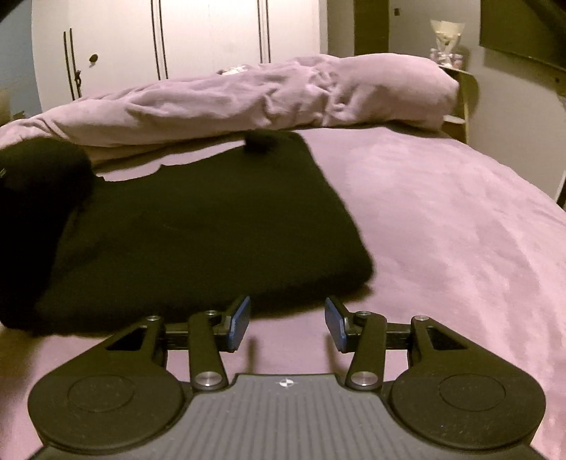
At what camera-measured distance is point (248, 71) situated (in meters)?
0.522

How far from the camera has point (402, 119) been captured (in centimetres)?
51.8

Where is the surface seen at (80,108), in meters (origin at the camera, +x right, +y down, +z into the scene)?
(-0.496, -0.310, 0.423)

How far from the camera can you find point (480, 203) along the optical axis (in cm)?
29.3

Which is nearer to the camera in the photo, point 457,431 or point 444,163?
point 457,431

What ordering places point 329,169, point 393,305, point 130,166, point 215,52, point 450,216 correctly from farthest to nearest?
point 215,52, point 130,166, point 329,169, point 450,216, point 393,305

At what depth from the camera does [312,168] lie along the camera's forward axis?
0.286m

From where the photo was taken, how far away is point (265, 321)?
188mm

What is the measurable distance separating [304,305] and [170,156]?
1.486 ft

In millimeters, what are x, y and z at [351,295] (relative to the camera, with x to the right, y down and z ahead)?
(50, 45, 201)

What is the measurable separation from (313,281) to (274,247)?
1.71 inches

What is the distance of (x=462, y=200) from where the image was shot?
299 mm

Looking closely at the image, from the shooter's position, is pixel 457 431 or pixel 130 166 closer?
pixel 457 431

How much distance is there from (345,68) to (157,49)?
1.761m

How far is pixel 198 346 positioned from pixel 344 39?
3985 millimetres

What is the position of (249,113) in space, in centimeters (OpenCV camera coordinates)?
(-7.9, -26.1, 50.3)

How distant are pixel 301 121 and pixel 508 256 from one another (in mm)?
477

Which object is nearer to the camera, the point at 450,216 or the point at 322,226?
the point at 322,226

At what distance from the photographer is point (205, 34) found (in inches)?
56.89

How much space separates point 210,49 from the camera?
1.539 meters

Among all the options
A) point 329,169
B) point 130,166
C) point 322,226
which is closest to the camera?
point 322,226

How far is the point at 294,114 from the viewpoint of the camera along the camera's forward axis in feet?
1.723

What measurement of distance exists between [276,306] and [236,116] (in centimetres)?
44.0
